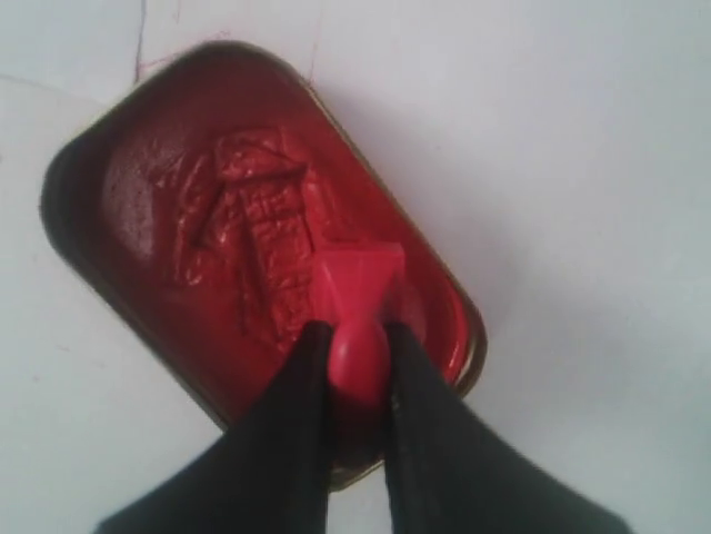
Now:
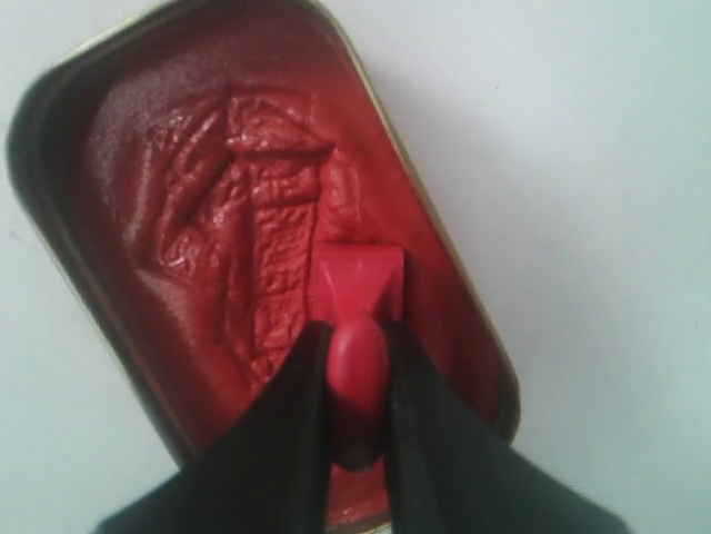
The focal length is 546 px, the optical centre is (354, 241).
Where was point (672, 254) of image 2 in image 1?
[604, 266]
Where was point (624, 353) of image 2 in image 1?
[580, 353]
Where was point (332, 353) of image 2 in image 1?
moved
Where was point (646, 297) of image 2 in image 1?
[589, 305]
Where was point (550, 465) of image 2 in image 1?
[536, 456]
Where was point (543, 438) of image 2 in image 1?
[527, 435]
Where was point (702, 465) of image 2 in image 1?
[659, 432]
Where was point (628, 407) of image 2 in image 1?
[591, 396]
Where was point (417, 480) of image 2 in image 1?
on the gripper
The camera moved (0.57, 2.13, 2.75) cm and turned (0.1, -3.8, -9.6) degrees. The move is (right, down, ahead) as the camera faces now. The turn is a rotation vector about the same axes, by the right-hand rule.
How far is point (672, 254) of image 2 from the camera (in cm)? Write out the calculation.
In image 1: (604, 266)
Lens distortion: small
With the camera's turn undone = (604, 266) rotated by (-0.1, 3.8, 9.6) degrees = (641, 314)
Disparity in y = 314 - 254 = 60 px
Pixels from centre = 314 - 241 = 73 px
Depth = (focal length * move down - pixels from centre * move ahead) / disparity = (546 * 2.13 - 73 * 2.75) / 60 = (1162.98 - 200.75) / 60 = 962.23 / 60 = 16.0 cm
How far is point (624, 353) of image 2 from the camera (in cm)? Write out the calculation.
In image 1: (580, 353)
Lens distortion: small
With the camera's turn undone = (580, 353) rotated by (-0.1, 3.8, 9.6) degrees = (601, 398)
Disparity in y = 398 - 353 = 45 px
Pixels from centre = 398 - 241 = 157 px
Depth = (focal length * move down - pixels from centre * move ahead) / disparity = (546 * 2.13 - 157 * 2.75) / 45 = (1162.98 - 431.75) / 45 = 731.23 / 45 = 16.2 cm
